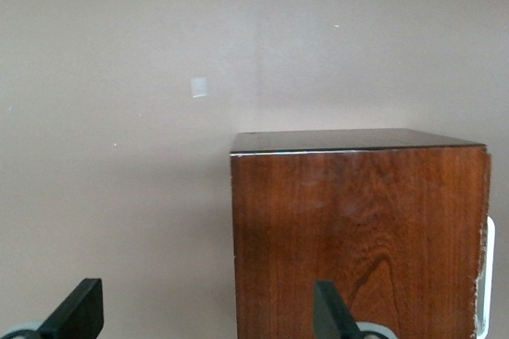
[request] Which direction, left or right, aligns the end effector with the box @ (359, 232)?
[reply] Right
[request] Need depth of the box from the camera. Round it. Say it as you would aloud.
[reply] Thirty-seven centimetres
